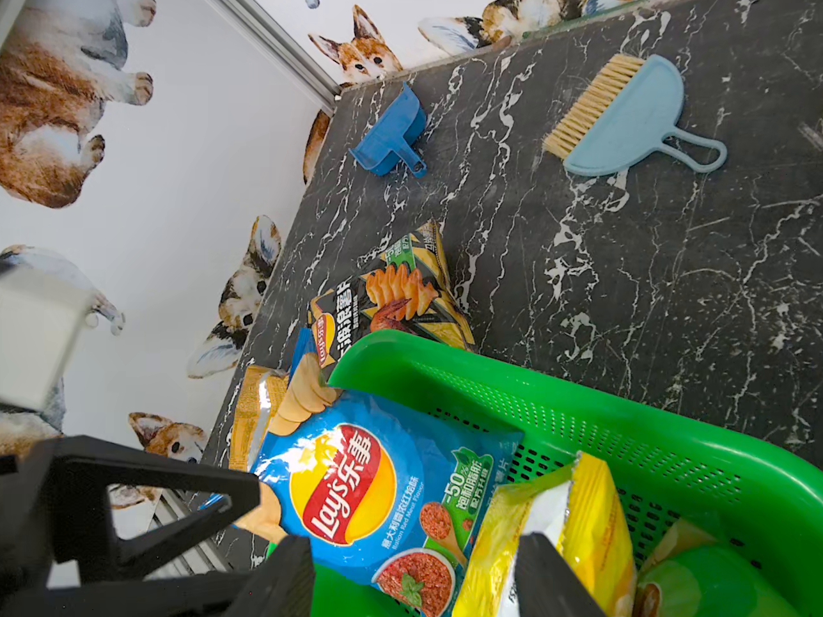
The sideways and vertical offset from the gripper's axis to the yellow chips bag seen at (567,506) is 55 mm to the right and 44 mm down.
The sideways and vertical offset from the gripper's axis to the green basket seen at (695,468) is 156 mm to the right and 94 mm down.
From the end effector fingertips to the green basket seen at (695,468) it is 217 mm.
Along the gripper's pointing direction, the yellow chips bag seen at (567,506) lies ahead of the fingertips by 50 mm.
